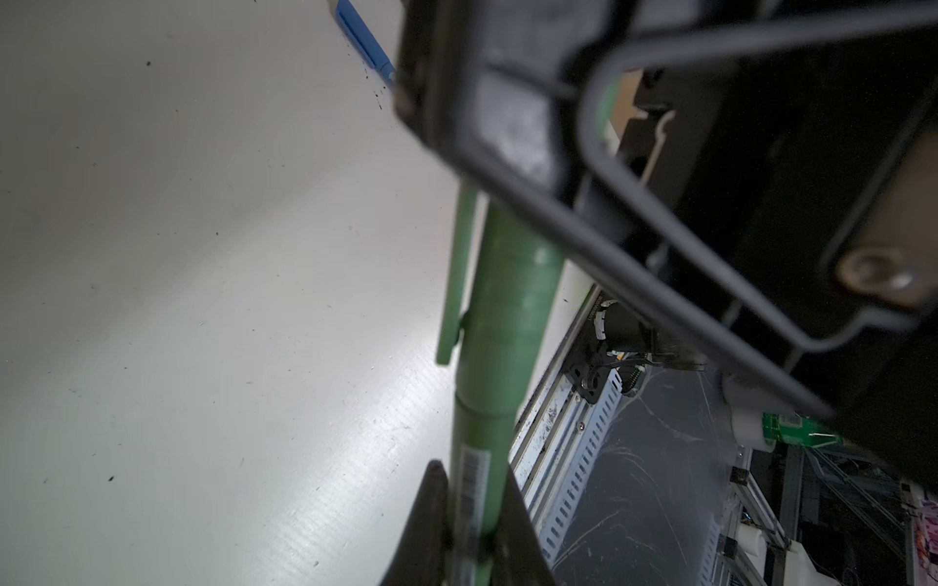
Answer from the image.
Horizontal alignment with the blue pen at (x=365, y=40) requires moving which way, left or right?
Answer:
left
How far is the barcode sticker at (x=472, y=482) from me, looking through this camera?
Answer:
6.4 centimetres
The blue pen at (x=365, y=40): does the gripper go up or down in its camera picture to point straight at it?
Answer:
up
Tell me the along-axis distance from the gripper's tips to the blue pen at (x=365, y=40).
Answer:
29.7 centimetres
